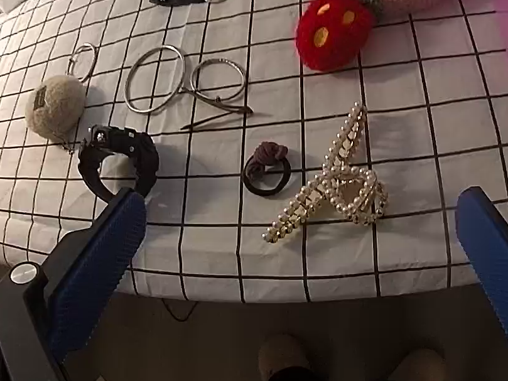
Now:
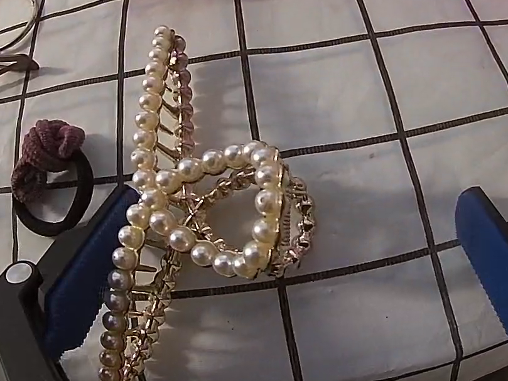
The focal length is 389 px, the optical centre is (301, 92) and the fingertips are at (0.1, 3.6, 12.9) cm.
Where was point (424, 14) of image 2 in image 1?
[458, 92]
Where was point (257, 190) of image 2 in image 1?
[361, 186]
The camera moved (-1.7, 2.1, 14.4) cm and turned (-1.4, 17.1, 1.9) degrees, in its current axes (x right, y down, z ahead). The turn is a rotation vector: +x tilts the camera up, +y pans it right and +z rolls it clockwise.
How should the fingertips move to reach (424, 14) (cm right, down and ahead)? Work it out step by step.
In image 1: (458, 92)
Lens distortion: too large to triangulate
Estimated depth ≈ 14.3 cm
Right of the camera ≈ 4.8 cm
Down from the camera ≈ -3.0 cm
From the fingertips = (right, down, depth) - fingertips = (4.8, -3.0, 14.3) - (0.1, 3.6, 12.9) = (4.7, -6.6, 1.4) cm
Between the fingers? no
